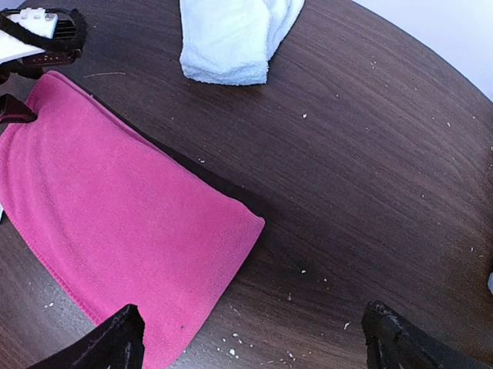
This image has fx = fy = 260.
**Question:** Along the line the hand is pointing, how far ahead of the fingertips does the magenta towel at (122, 224) lie? Answer in cm. Leave out the unit.
**Answer:** 10.3

**Question:** Should you shift left or right to be lined up with the magenta towel at (122, 224)?
**Answer:** left

